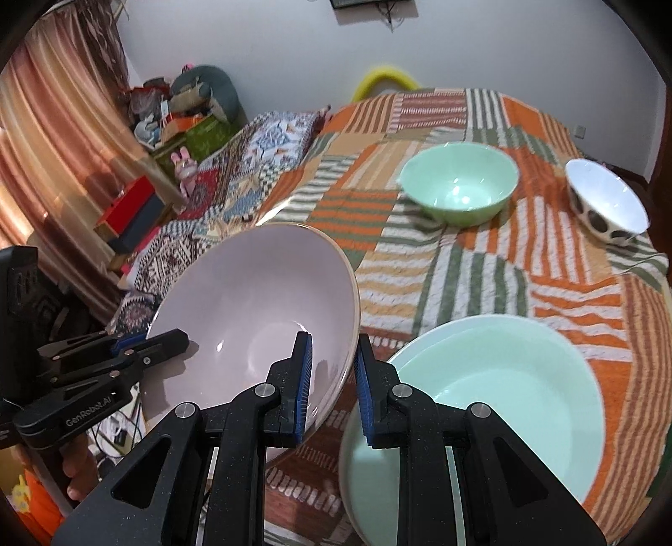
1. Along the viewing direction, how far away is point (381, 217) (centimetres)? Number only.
32.2
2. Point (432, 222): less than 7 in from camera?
no
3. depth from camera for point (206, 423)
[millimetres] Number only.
66
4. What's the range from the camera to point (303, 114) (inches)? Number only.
27.7
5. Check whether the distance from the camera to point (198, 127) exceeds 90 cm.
yes
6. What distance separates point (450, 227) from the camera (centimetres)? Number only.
25.9
